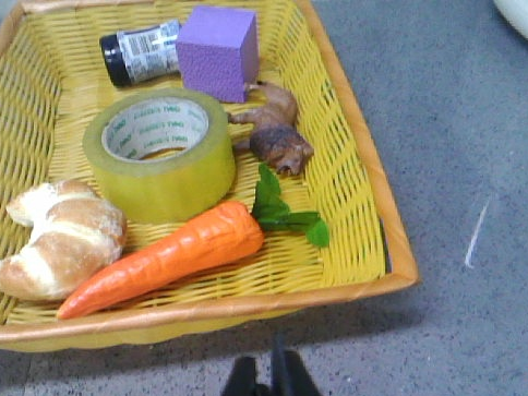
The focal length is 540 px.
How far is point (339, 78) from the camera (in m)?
0.431
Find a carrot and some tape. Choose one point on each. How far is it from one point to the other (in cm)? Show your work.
Carrot: at (224, 235), depth ≈ 35.7 cm
Tape: at (158, 146), depth ≈ 46.9 cm
Offset across the image ≈ 10.2 cm
Depth offset = 46.9 - 35.7 = 11.2 cm
Total distance = √(offset across the image² + depth offset²) = √(10.2² + 11.2²) = 15.1 cm
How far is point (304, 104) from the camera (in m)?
0.478
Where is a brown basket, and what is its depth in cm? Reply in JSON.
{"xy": [42, 84], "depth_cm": 50.9}
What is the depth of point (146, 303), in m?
0.360
